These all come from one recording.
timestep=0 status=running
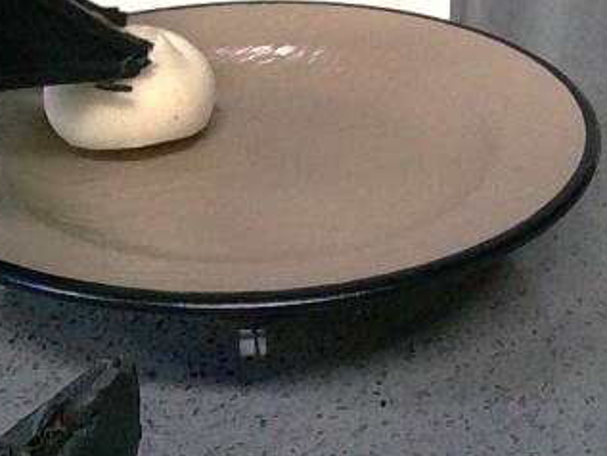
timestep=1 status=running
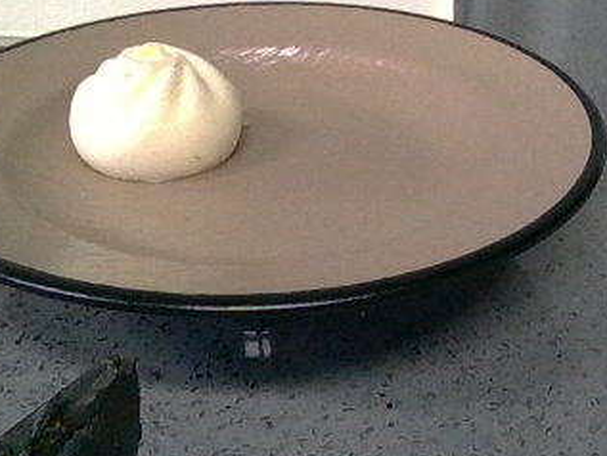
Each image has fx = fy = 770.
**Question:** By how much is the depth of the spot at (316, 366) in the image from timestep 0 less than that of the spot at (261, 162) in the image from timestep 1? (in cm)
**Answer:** 6.4 cm

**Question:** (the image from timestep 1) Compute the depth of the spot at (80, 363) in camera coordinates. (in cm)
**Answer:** 22.0 cm

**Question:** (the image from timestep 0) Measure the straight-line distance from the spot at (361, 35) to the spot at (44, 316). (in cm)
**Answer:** 17.5 cm

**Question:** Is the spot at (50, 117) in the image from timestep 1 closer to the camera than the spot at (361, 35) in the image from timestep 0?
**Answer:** yes

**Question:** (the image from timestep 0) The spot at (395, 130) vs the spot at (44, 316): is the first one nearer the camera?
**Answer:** no

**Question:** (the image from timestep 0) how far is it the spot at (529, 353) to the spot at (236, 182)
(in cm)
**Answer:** 11.4 cm

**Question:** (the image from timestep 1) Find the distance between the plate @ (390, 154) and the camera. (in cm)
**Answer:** 27.8 cm

